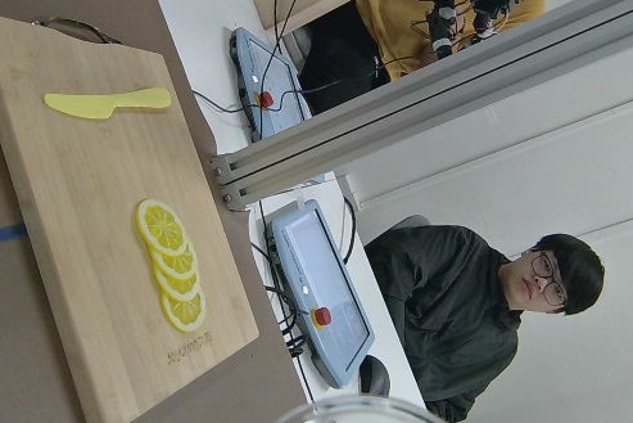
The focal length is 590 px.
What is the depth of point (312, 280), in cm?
101.6
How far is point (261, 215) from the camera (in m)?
0.998
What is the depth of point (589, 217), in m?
2.337
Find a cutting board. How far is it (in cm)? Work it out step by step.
Pixel: (84, 172)
Opposite edges: (64, 35), (176, 389)
Apparent span = sqrt((176 - 64)^2 + (389 - 35)^2) = 371 px
Physical span ≈ 32.4 cm
Depth = focal length * physical span / apparent span = 590 * 32.4 / 371 = 51.5 cm
